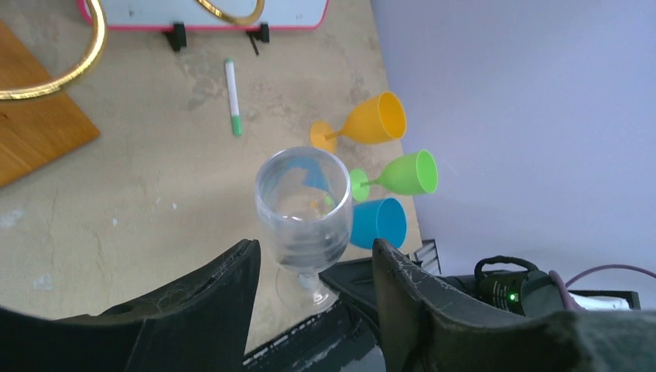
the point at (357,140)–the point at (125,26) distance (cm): 37.7
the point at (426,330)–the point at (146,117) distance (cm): 46.2
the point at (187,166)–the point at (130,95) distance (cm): 11.1
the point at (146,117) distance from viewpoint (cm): 42.9
